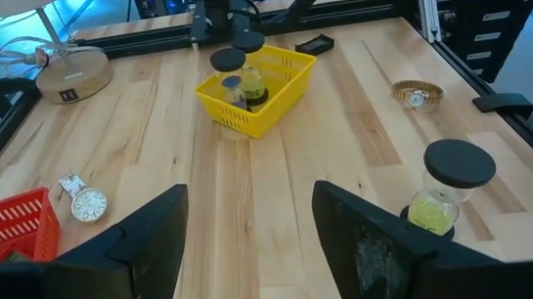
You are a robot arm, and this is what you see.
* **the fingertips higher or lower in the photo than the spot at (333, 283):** higher
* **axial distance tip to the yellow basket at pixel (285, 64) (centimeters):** 40.5
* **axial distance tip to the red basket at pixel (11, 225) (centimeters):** 20.9
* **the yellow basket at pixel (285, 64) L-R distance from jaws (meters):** 0.081 to the right
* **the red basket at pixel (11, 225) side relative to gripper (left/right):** left
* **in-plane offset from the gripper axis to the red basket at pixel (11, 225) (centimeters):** 25.7 to the left, then 16.0 down
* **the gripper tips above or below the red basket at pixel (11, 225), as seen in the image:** above
